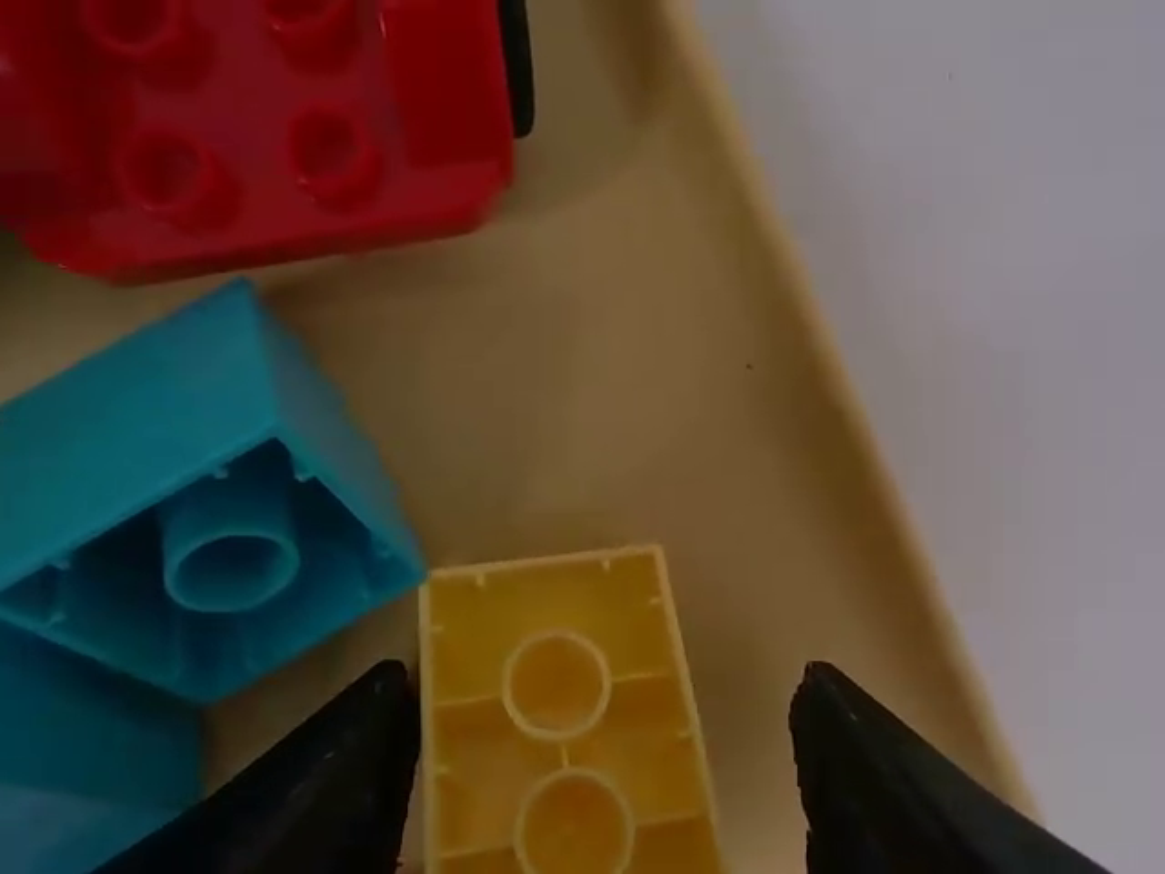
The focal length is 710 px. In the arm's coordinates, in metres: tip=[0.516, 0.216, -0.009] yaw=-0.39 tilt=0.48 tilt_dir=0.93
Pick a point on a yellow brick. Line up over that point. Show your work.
Yellow brick: at (559, 678)
Where the gripper would land: (601, 701)
Offset right in the image ≈ -0.007 m
Offset up in the image ≈ 0.006 m
Image right, in the arm's axes = (cos(yaw), sin(yaw)) = (cos(-0.39), sin(-0.39)) = (0.925, -0.380)
Image up, in the arm's axes = (-sin(yaw), cos(yaw)) = (0.380, 0.925)
Move = offset right * image right + offset up * image up = -0.007 * (0.925, -0.380) + 0.006 * (0.380, 0.925) = (-0.004, 0.008) m
New position = tip + move = (0.516, 0.216) + (-0.004, 0.008) = (0.512, 0.224) m
Distance to move = sqrt((-0.004)^2 + 0.008^2) = 0.009 m
Lined up before the move (within 0.02 m)? 0.009 < 0.02, so yes
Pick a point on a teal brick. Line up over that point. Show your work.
Teal brick: at (157, 426)
Where the gripper would land: (601, 701)
Offset right in the image ≈ -0.048 m
Offset up in the image ≈ 0.036 m
Image right, in the arm's axes = (cos(yaw), sin(yaw)) = (cos(-0.39), sin(-0.39)) = (0.925, -0.380)
Image up, in the arm's axes = (-sin(yaw), cos(yaw)) = (0.380, 0.925)
Move = offset right * image right + offset up * image up = -0.048 * (0.925, -0.380) + 0.036 * (0.380, 0.925) = (-0.031, 0.052) m
New position = tip + move = (0.516, 0.216) + (-0.031, 0.052) = (0.485, 0.268) m
Distance to move = sqrt((-0.031)^2 + 0.052^2) = 0.061 m
Lined up before the move (within 0.02 m)? 0.061 >= 0.02, so no
